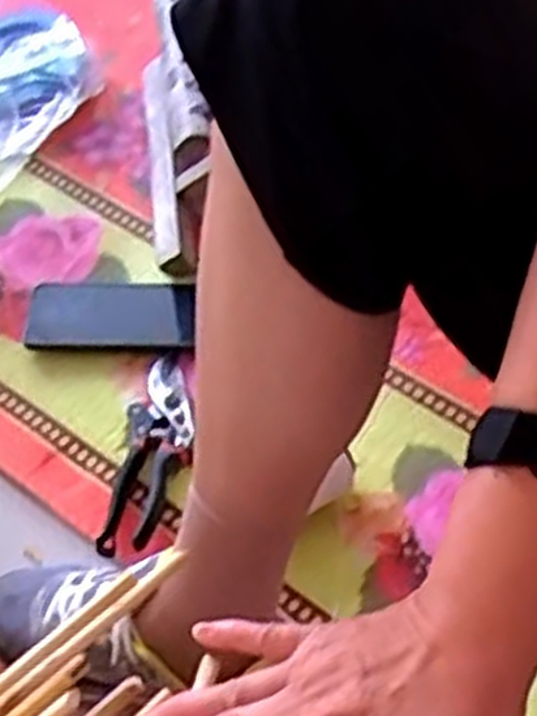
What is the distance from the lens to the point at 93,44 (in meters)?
1.143

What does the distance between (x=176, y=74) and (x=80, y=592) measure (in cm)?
43.4

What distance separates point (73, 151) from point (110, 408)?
12.32 inches

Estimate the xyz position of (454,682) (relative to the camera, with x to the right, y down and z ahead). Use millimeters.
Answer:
(74, 129, 389)

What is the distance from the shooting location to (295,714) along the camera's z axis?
399 millimetres

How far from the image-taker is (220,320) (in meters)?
0.540

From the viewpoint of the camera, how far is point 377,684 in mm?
395

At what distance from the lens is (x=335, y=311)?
0.525 meters

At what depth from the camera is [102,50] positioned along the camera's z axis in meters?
1.145

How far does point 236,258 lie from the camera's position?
528 millimetres

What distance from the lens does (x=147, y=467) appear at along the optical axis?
0.795 metres

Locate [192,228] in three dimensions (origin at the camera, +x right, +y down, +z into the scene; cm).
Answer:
(-7.2, -11.6, 96.1)

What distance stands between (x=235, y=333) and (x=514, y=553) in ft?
0.654

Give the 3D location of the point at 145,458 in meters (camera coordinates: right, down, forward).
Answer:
(-0.099, 0.081, 0.797)

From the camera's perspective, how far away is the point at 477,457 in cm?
42.5
